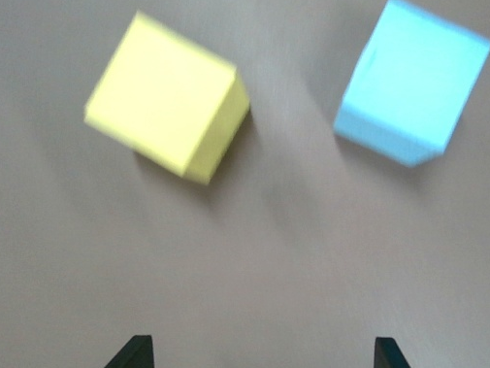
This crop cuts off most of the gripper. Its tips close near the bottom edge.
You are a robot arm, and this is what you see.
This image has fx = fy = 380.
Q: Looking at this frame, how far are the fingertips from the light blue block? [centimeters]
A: roughly 16.7 centimetres
